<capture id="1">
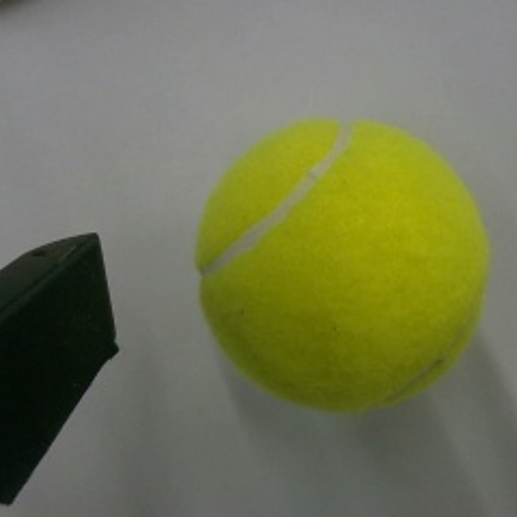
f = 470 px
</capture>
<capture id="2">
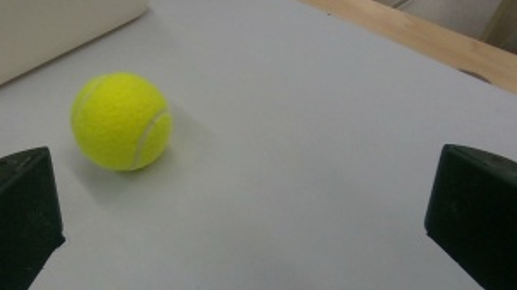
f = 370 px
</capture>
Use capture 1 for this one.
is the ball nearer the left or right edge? Right.
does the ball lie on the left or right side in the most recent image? Left.
